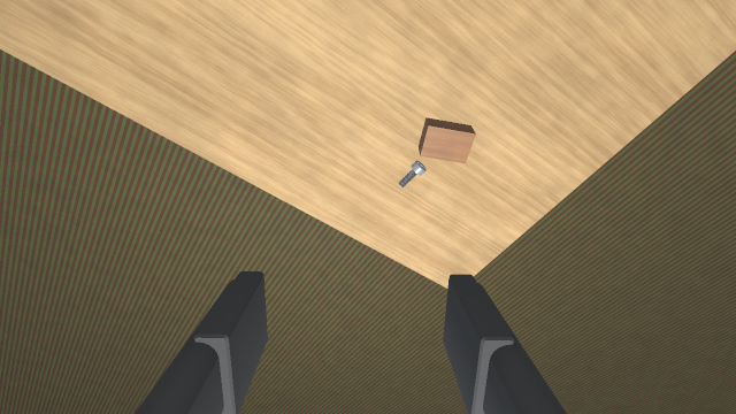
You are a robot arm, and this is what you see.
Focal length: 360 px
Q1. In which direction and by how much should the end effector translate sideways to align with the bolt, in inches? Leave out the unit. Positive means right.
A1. 2.3

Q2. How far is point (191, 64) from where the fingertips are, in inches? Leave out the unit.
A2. 13.0

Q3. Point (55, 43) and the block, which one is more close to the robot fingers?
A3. block

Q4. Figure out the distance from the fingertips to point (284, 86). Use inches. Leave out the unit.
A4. 11.6

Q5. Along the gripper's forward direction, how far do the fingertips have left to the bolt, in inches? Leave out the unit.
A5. 11.2

